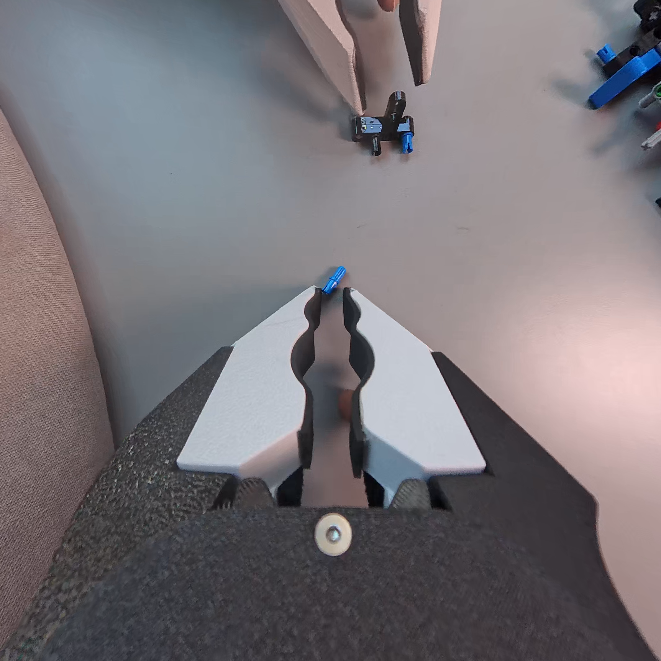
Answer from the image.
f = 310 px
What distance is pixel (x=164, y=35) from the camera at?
15.3 cm.
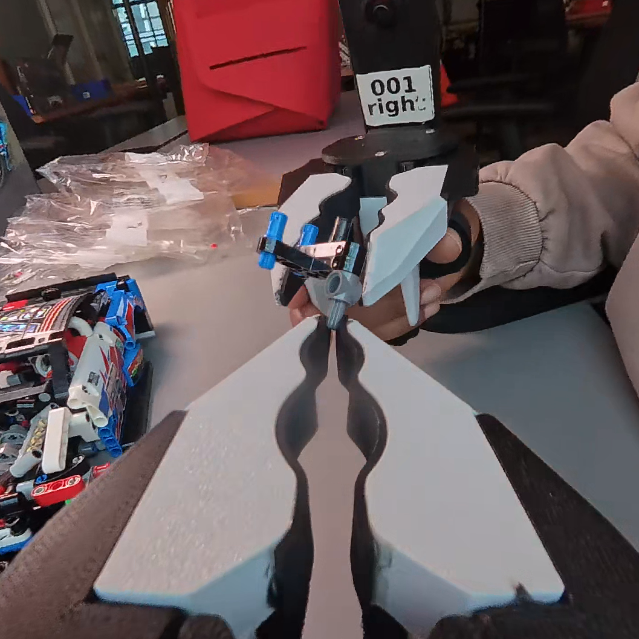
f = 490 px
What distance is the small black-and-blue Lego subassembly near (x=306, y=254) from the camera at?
15.1 cm.
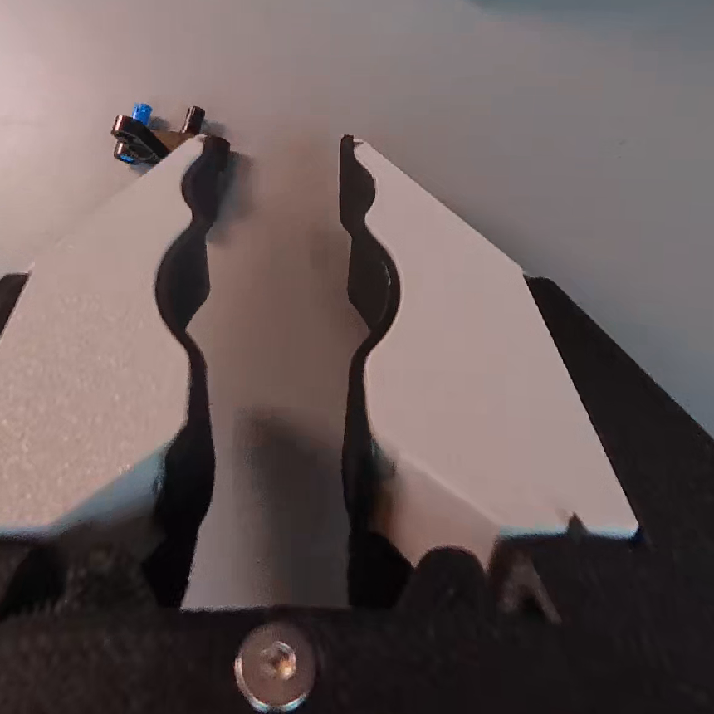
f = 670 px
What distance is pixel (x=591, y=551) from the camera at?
7.1 cm.
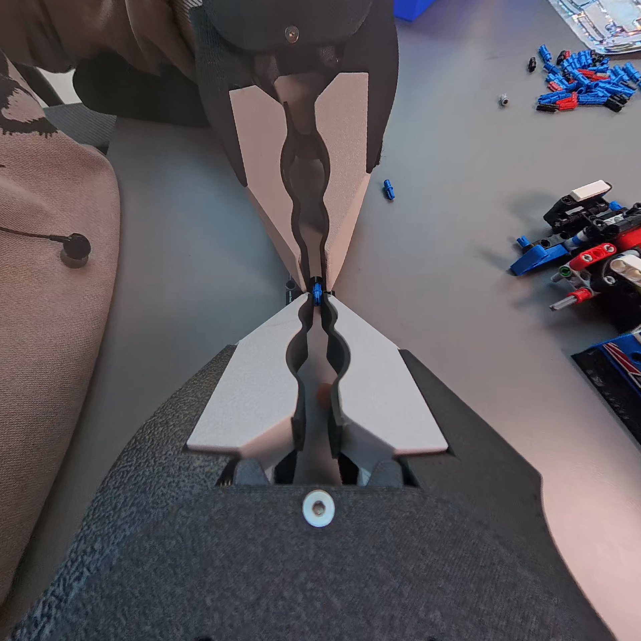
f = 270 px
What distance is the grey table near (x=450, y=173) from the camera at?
21.5 cm.
